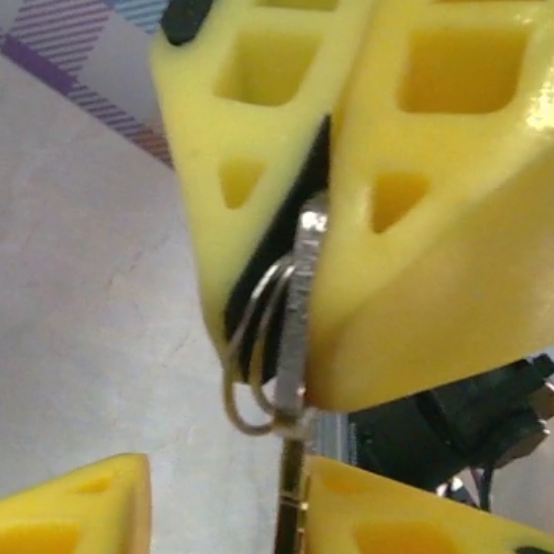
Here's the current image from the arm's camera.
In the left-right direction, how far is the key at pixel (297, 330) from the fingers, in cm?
right 0.6 centimeters
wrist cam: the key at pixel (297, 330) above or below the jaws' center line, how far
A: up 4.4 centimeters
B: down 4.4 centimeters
A: up 4.4 centimeters
